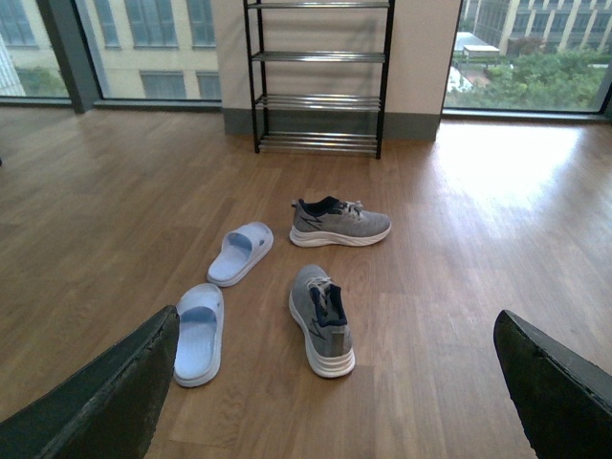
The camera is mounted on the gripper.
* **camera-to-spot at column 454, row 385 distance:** 25.6 in
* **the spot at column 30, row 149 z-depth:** 63.8 in
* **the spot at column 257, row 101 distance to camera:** 62.1 in
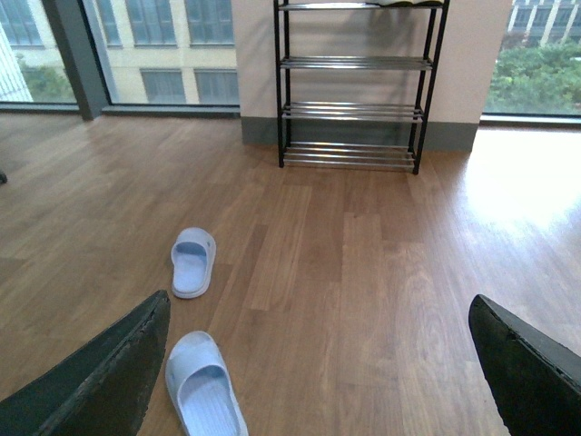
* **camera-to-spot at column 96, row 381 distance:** 2.7 in
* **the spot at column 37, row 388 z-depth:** 2.5 in
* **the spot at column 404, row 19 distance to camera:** 46.6 in
